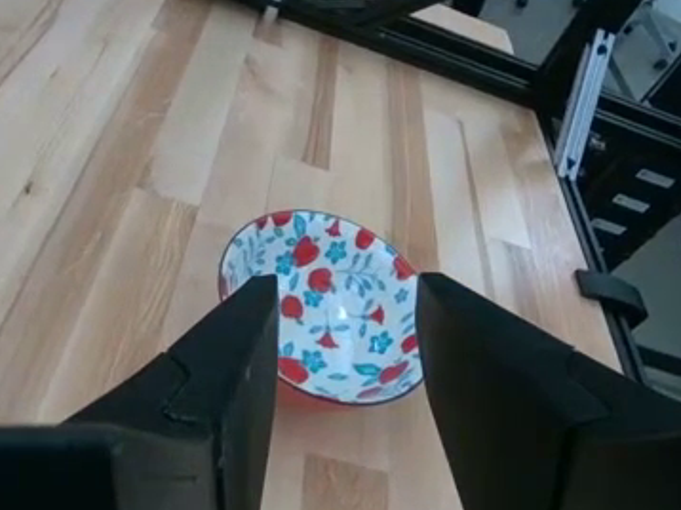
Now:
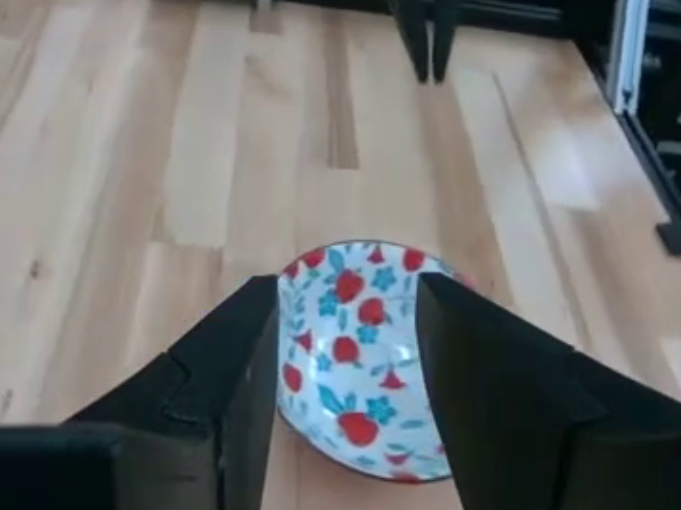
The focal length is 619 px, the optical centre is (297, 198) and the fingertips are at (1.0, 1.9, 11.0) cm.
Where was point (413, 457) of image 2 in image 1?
[334, 400]
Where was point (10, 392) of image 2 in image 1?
out of view
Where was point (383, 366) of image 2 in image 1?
[321, 327]
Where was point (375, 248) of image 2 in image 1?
[334, 222]
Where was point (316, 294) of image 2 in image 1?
[276, 251]
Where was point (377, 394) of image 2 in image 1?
[312, 348]
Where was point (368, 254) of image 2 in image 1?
[327, 226]
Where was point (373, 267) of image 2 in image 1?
[329, 239]
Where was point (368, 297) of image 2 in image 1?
[319, 266]
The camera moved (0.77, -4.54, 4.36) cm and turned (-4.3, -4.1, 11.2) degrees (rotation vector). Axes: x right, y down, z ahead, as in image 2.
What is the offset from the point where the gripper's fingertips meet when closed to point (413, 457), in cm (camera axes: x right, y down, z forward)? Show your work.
Same point in image 1: (334, 400)
Lens distortion: small
Corrected for the turn = (334, 400) rotated by (4.3, 4.1, -11.2) degrees = (411, 336)
Shift in y = 336 - 457 = -121 px
Pixels from centre = 336 - 198 = 138 px
Depth = (focal length × move down - pixels from centre × move ahead) / shift = (619 × (-4.54) - 138 × 4.36) / (-121) = (-2810.26 - 601.68) / (-121) = -3411.94 / (-121) = 28.2 cm
Right of the camera ≈ 5.4 cm
Down from the camera ≈ 11.9 cm
From the fingertips = (right, down, depth) - fingertips = (5.4, 11.9, 28.2) - (1.0, 1.9, 11.0) = (4.4, 10.0, 17.2) cm
Between the fingers? no
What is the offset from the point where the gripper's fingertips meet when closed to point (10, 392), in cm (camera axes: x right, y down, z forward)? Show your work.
Same point in image 1: out of view, so can't triangulate
Estimated depth ≈ 29.1 cm
Right of the camera = (x - centre x) × depth / focal length = (10 - 297) × 29.1 / 619 = -13.5 cm
Down from the camera = (y - centre y) × depth / focal length = (392 - 198) × 29.1 / 619 = 9.1 cm
From the fingertips = (right, down, depth) - fingertips = (-13.5, 9.1, 29.1) - (1.0, 1.9, 11.0) = (-14.5, 7.2, 18.1) cm
Between the fingers? no
